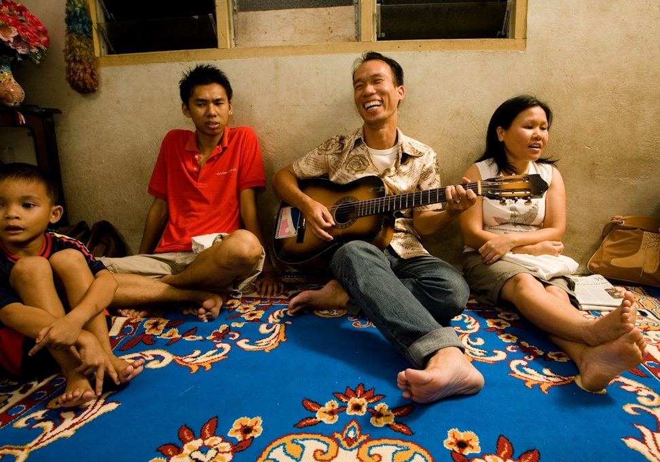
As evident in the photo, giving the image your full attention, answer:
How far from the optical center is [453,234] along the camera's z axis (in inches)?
89.2

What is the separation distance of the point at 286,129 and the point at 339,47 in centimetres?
55

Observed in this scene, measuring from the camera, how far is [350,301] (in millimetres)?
1626

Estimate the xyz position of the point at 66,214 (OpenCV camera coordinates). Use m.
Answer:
(-1.70, -0.11, 2.46)

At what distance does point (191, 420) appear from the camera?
3.40 ft

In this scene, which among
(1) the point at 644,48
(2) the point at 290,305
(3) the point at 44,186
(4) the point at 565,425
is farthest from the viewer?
(1) the point at 644,48

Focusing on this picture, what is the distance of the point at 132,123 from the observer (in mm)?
2326

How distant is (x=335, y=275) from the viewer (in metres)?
1.50

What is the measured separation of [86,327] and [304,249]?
89cm

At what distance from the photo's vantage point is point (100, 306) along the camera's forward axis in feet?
4.01

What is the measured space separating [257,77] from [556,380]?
6.69 ft

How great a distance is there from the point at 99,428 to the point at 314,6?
2264mm

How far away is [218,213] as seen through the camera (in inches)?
79.6

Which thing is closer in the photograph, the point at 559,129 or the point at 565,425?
the point at 565,425

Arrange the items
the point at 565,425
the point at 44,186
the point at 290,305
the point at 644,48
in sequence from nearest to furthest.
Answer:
the point at 565,425, the point at 44,186, the point at 290,305, the point at 644,48

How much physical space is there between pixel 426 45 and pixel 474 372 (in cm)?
175

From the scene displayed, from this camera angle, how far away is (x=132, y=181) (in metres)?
2.41

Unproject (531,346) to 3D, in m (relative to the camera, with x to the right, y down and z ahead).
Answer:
(0.75, 0.43, 1.41)

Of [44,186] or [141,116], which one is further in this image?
[141,116]

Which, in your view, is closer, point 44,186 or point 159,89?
point 44,186

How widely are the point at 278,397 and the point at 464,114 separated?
1.79 metres

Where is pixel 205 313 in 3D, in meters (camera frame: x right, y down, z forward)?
(-0.55, 0.36, 1.67)

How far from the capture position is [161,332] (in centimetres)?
155
